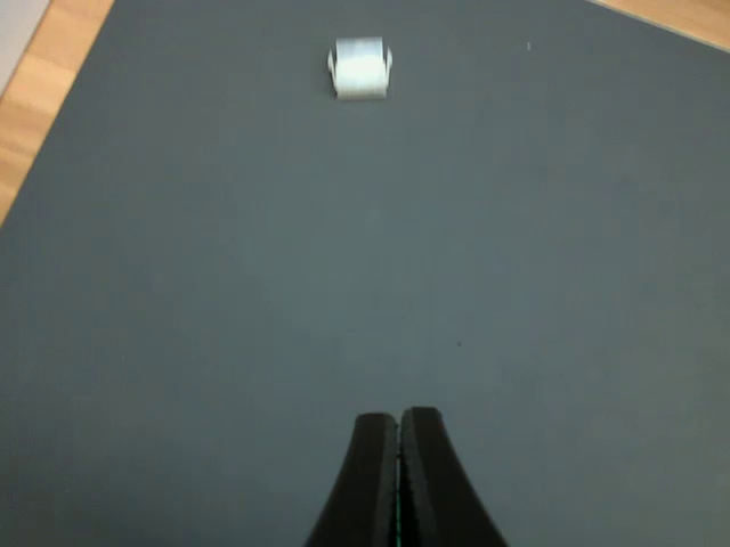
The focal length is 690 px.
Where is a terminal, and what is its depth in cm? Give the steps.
Pixel: (361, 68)
Opposite edges: (329, 70), (390, 66)
Size in pixels = √((390 - 329)² + (70 - 66)²) = 61 px
Real size ≈ 3.0 cm
Distance = focal length · real size / size in pixels = 690 · 3.0 / 61 = 33.9 cm
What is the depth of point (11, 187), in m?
0.34
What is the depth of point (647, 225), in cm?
33.2
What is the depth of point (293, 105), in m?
0.34
